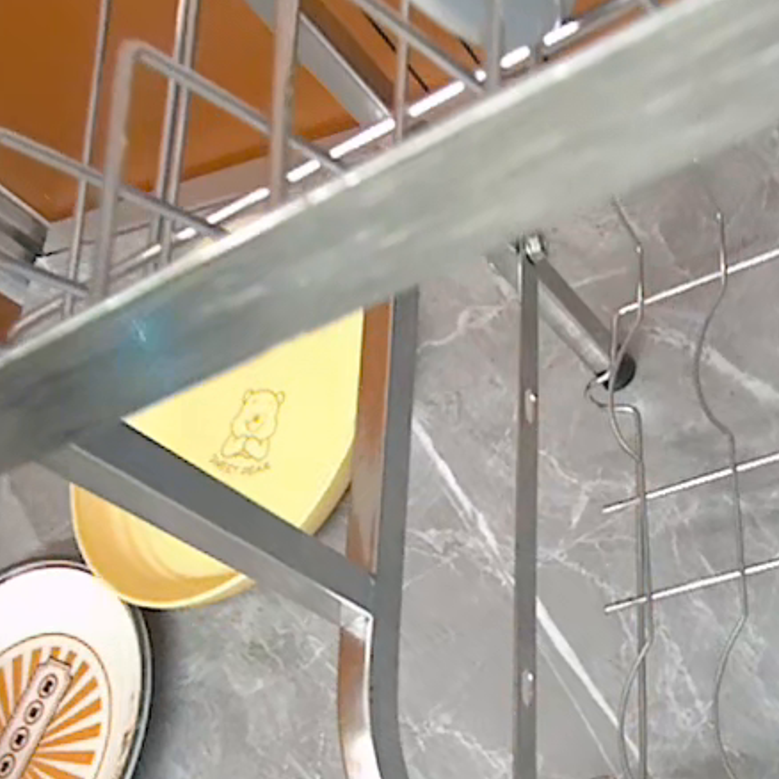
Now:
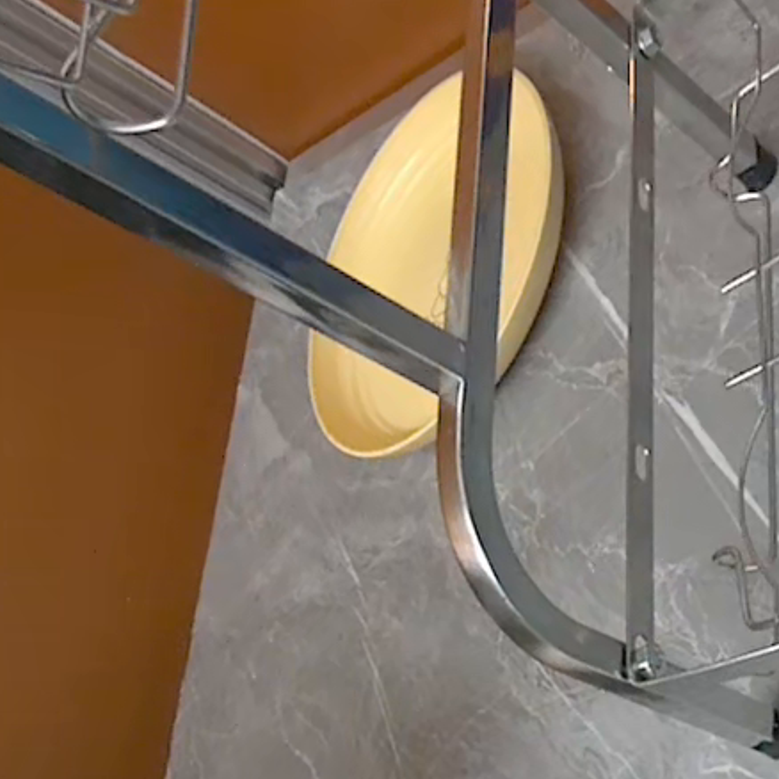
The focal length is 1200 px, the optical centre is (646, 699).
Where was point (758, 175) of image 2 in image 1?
[619, 377]
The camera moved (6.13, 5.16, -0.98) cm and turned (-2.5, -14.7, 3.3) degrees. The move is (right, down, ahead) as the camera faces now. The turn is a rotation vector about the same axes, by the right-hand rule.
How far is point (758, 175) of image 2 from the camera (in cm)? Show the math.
In image 1: (619, 377)
Lens distortion: small, but non-square pixels can throw off triangulation
Estimated depth ≈ 49.3 cm
